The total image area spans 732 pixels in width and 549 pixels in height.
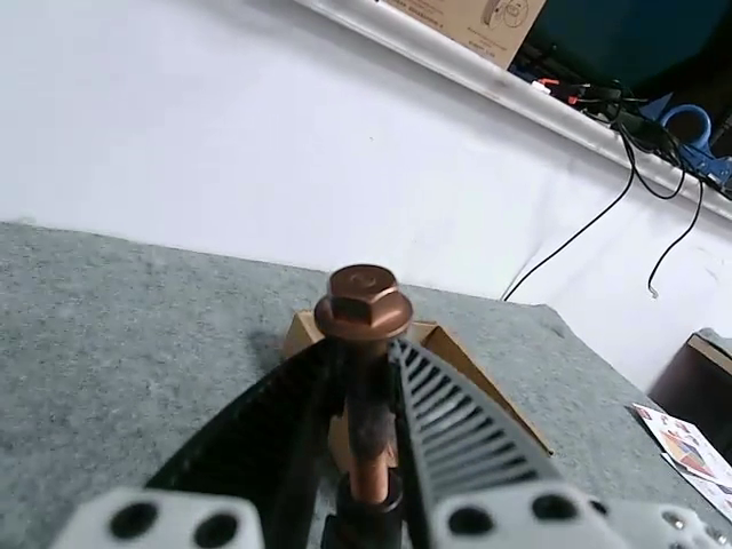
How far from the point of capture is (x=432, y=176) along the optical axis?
576mm

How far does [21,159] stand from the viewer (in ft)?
1.289

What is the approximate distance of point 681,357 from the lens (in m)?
1.118

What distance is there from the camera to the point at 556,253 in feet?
2.442

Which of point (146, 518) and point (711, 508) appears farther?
point (711, 508)

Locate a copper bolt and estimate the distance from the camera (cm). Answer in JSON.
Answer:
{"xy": [364, 302], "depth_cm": 10.3}

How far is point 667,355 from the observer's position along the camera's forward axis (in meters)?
1.083

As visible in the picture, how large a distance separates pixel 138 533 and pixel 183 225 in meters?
0.436

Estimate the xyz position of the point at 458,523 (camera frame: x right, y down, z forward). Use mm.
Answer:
(14, 37, 77)

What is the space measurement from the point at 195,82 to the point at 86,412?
10.51 inches

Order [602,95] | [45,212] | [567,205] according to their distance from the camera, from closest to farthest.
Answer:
[45,212] < [602,95] < [567,205]

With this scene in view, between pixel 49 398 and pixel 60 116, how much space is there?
224 millimetres

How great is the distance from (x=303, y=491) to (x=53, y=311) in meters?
0.313

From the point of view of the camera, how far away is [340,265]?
588mm

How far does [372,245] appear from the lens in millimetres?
592

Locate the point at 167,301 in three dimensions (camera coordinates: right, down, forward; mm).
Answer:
(-154, 21, 402)

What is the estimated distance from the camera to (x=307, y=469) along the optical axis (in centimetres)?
9.7

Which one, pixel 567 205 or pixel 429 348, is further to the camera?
pixel 567 205
